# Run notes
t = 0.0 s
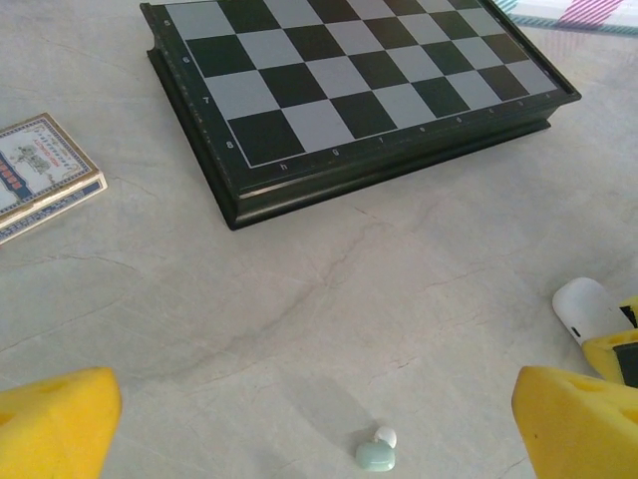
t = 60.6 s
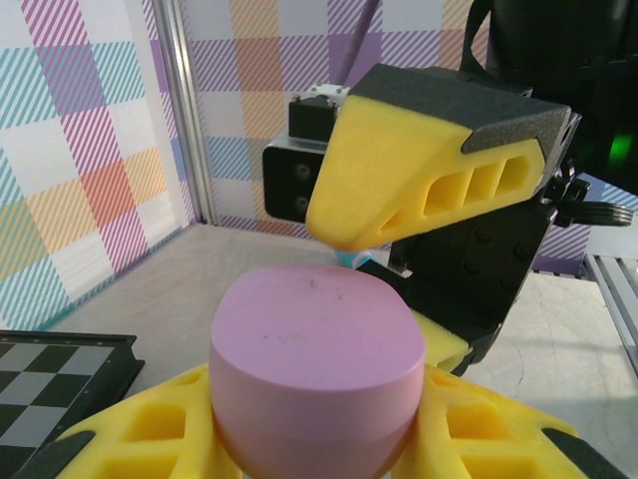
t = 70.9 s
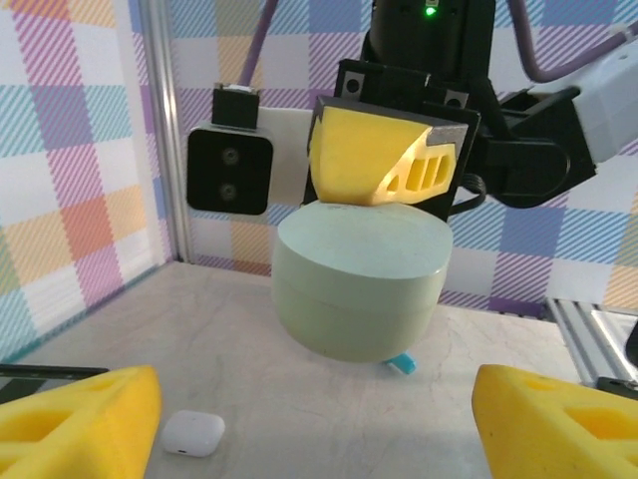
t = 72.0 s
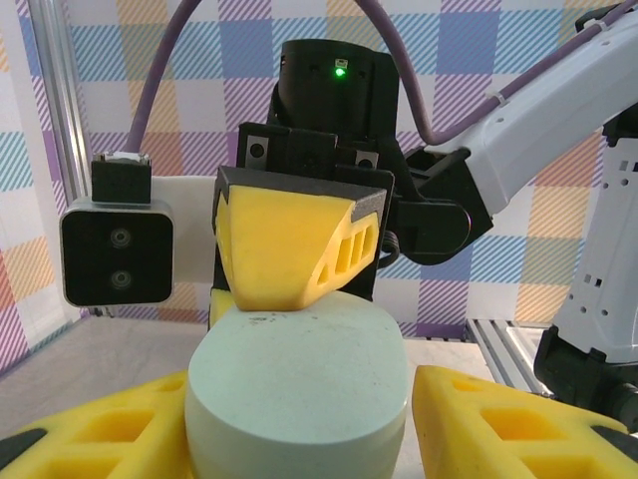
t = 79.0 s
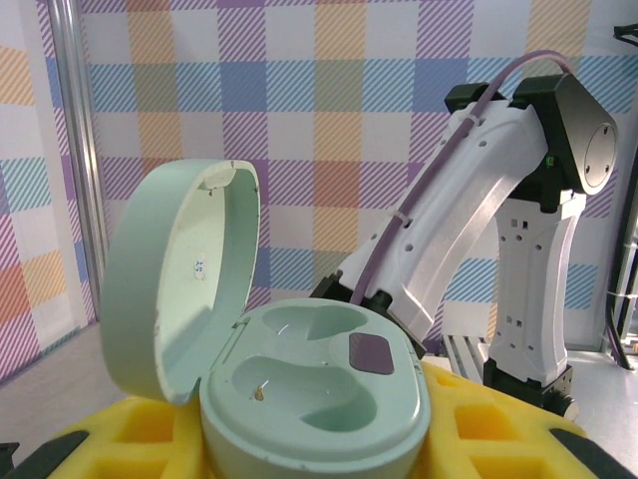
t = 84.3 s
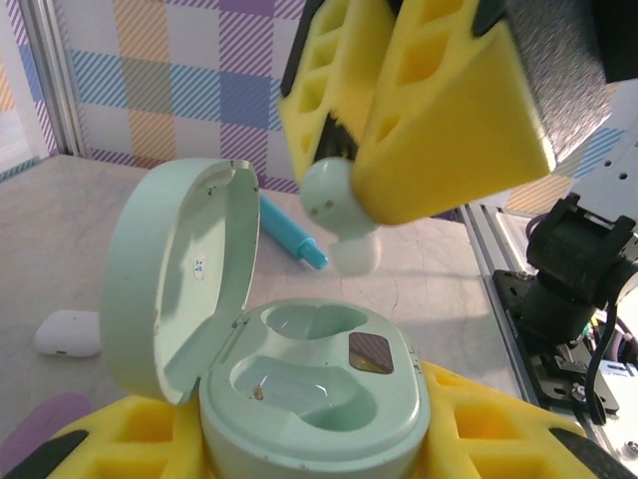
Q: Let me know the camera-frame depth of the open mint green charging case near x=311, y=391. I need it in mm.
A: 67 mm
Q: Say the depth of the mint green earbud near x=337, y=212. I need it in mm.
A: 79 mm
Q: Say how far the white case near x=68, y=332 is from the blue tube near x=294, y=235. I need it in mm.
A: 262 mm
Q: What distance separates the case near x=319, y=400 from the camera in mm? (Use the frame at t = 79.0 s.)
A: 66 mm
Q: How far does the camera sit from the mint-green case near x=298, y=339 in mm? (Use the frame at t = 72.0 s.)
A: 76 mm
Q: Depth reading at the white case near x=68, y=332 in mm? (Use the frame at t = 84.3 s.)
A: 339 mm
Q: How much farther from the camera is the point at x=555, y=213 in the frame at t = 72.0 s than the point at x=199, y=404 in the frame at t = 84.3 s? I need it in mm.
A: 599 mm
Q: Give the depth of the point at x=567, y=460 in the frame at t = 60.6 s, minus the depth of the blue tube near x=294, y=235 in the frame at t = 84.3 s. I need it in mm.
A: -442 mm
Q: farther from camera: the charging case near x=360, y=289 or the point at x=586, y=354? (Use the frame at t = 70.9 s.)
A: the point at x=586, y=354
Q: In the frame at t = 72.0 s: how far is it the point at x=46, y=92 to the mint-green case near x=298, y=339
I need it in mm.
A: 808 mm
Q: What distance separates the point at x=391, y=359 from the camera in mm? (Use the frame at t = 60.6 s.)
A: 63 mm
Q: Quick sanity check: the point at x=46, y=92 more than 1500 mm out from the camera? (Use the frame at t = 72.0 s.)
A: no
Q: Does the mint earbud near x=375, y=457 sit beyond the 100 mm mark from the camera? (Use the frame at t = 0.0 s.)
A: yes
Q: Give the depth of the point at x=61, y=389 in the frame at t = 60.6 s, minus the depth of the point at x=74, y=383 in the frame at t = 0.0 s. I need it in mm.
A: 303 mm
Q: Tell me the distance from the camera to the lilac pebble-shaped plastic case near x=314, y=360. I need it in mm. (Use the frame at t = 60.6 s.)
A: 61 mm
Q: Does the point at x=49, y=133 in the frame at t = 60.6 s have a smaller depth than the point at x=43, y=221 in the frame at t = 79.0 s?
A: yes
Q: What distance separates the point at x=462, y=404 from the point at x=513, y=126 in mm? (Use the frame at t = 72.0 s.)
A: 233 mm
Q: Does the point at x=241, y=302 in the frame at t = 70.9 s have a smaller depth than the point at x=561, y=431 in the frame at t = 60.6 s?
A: no
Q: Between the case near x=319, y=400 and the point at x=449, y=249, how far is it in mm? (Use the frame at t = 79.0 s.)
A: 215 mm
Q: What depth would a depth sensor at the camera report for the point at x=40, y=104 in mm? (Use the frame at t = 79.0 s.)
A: 703 mm
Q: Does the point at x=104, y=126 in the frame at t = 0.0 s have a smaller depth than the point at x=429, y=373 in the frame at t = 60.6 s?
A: no
